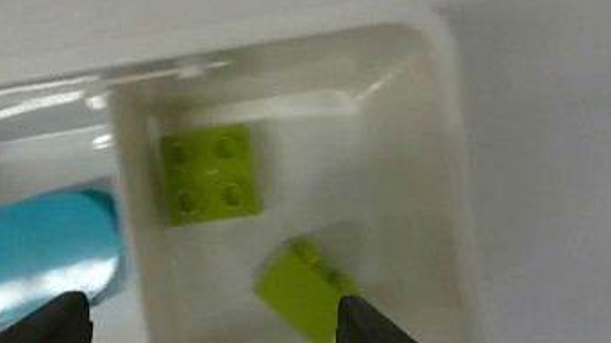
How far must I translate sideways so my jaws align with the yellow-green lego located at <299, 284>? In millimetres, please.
right: 26 millimeters
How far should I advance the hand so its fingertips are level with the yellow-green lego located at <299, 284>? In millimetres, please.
51 millimeters
